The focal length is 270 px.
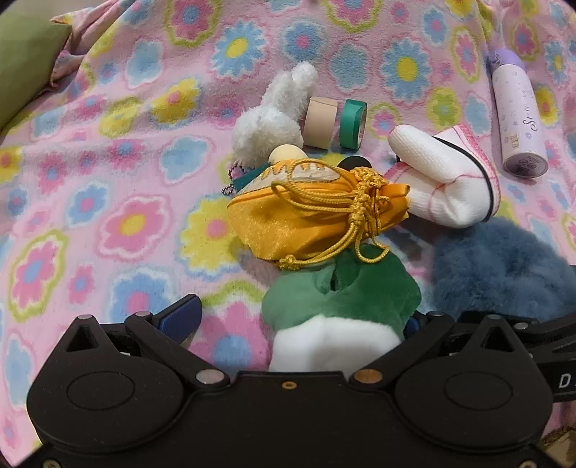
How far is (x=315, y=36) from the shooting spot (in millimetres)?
223

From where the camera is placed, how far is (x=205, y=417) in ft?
0.148

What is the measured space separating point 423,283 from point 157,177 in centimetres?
22.4

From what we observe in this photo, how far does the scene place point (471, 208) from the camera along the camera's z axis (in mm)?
128

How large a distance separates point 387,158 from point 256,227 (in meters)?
0.172

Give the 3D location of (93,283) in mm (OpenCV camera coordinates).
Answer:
(-130, 32, 139)

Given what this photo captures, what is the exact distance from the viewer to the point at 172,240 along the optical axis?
0.169 m

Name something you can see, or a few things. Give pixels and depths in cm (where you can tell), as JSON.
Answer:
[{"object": "orange drawstring pouch", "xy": [310, 212], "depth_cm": 11.1}, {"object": "green-and-white plush", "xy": [338, 306]}, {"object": "white bunny toy", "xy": [270, 122], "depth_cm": 18.2}, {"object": "white rolled cloth", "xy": [443, 180], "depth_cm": 12.9}, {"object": "lilac bottle", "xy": [517, 115]}, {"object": "flowered blanket", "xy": [108, 180], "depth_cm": 20.0}]

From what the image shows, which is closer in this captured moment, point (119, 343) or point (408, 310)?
point (119, 343)

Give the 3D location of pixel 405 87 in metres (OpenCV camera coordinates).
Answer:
(0.129, -0.166, 0.250)

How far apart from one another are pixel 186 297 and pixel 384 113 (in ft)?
0.873

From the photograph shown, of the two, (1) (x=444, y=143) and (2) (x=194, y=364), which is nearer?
(2) (x=194, y=364)

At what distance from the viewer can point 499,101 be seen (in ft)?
0.766

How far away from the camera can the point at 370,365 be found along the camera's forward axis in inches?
2.50

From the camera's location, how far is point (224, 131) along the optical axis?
24.5 cm

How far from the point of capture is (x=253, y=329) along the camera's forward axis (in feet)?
0.436

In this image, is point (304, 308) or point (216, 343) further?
point (216, 343)

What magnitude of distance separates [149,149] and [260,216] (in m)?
0.169
